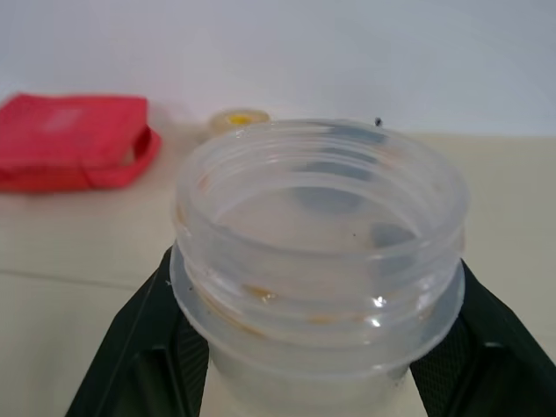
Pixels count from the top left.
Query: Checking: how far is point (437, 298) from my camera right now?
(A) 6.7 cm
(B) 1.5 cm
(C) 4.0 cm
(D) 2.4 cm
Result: A
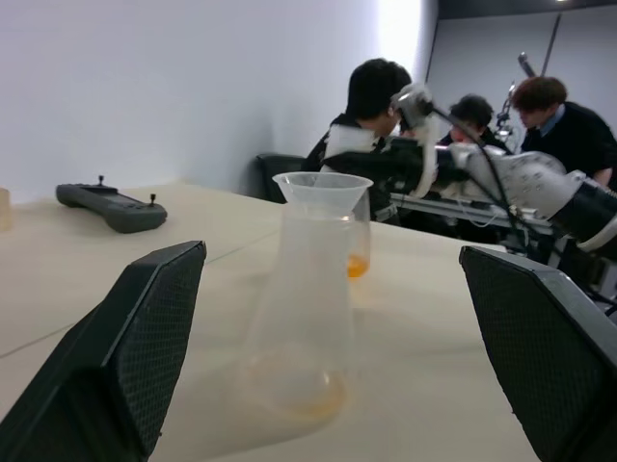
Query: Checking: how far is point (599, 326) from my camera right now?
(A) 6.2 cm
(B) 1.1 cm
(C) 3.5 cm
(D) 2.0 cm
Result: A
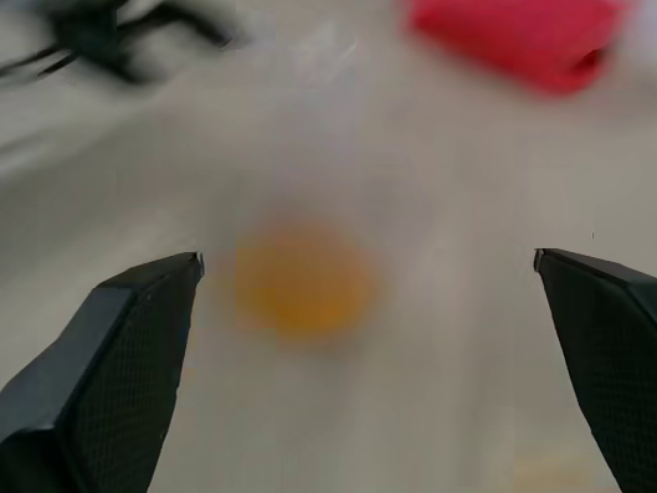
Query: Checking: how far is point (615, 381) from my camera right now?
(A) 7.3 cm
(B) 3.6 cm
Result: A
